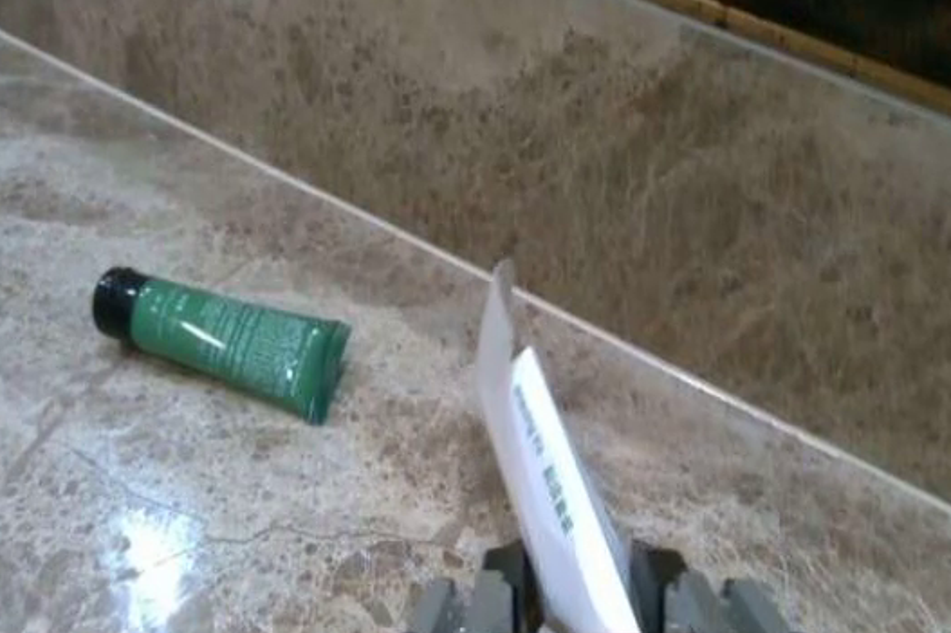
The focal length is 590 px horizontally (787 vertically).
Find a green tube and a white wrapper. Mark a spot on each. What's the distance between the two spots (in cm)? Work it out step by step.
Green tube: pixel (222, 336), depth ~ 24.7 cm
White wrapper: pixel (544, 477), depth ~ 19.1 cm
Offset across the image ~ 14.1 cm
Depth offset = 24.7 - 19.1 = 5.6 cm
Straight-line distance = sqrt(offset across the image**2 + depth offset**2) = sqrt(14.1**2 + 5.6**2) = 15.2 cm
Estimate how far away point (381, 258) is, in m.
0.319
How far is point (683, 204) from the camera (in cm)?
26.2
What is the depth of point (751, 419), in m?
0.292
